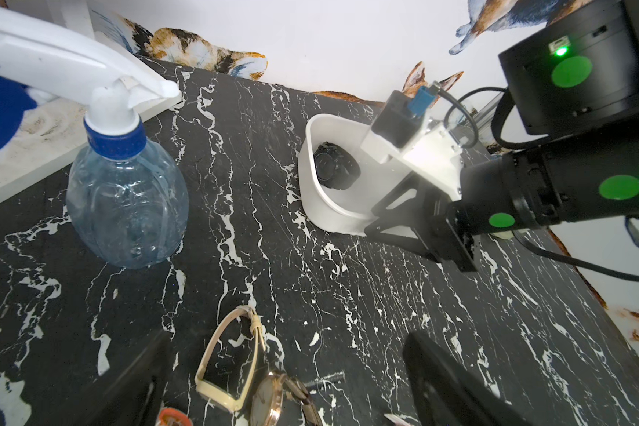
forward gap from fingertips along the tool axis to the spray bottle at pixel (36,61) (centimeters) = 5.6
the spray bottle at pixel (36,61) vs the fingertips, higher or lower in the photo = higher
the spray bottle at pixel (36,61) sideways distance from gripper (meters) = left by 0.107
